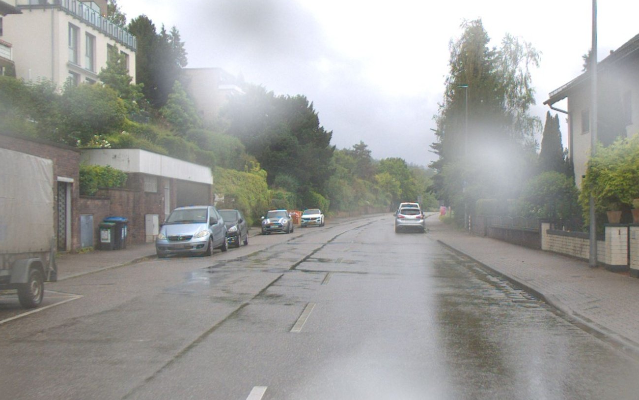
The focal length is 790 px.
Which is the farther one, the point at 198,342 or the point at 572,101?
the point at 572,101

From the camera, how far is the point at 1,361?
813 cm

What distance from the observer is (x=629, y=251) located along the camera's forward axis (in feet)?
58.2

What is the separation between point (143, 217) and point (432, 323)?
80.6 ft

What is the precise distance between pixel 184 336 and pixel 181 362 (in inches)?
65.8

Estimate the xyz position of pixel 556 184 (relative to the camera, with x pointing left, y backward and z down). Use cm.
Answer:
(-894, -2948, -55)

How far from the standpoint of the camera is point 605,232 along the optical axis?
19.2m

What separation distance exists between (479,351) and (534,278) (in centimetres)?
833

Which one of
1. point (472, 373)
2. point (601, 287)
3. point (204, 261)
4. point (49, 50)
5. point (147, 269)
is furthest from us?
point (49, 50)

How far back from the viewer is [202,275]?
25.6 metres

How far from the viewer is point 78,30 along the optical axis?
186 ft

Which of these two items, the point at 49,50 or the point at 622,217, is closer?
the point at 622,217

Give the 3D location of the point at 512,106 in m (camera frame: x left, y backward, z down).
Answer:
(-14.78, -60.02, -6.85)

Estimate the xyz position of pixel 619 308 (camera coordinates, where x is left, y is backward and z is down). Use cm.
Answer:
(-459, -1190, 159)

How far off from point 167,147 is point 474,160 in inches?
736

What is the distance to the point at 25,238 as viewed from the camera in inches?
507

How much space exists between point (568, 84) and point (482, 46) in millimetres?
26770

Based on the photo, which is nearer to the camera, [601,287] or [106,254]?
[601,287]

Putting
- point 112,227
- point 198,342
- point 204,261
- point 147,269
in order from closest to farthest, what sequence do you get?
point 198,342, point 147,269, point 204,261, point 112,227

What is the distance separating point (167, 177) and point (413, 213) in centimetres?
1689

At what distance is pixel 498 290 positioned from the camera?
15067 mm

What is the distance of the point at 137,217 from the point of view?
3260cm

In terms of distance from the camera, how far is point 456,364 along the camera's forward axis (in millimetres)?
7784
